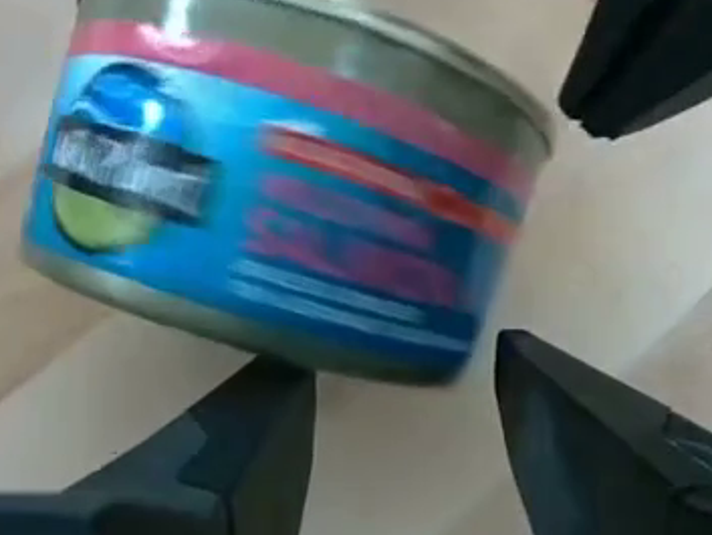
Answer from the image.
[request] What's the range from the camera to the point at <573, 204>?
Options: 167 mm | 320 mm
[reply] 167 mm
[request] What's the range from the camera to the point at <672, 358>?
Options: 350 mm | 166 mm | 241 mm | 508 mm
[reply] 166 mm
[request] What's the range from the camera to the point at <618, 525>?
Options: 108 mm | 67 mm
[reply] 67 mm
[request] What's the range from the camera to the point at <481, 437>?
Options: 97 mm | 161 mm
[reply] 161 mm
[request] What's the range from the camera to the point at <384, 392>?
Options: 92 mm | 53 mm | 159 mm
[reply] 159 mm
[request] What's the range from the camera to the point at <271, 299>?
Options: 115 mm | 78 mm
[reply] 78 mm
